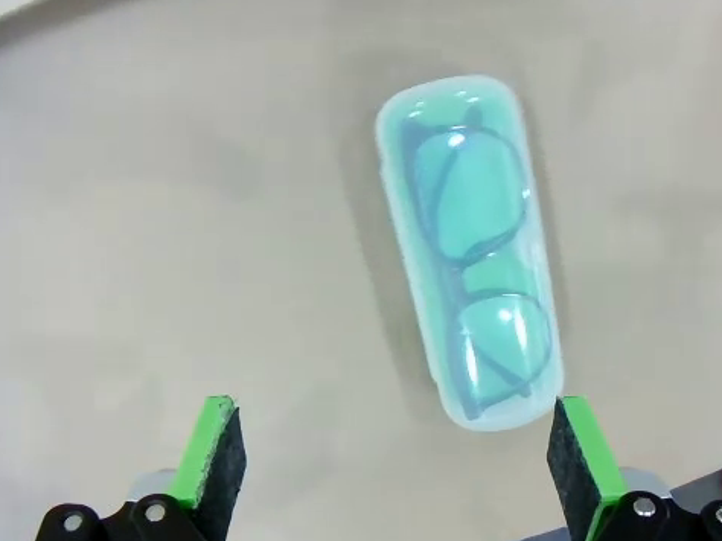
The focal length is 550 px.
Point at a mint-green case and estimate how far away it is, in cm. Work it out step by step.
Position in the image: (457, 176)
Edge pixels: (405, 267), (543, 241)
Span in pixels = √((543 - 405)² + (267 - 241)²) = 140 px
True span ≈ 6.2 cm
Distance from the camera = focal length · true span / span in pixels = 550 · 6.2 / 140 = 24.4 cm
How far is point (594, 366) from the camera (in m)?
0.284
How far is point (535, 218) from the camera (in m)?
0.238
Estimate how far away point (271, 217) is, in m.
0.245
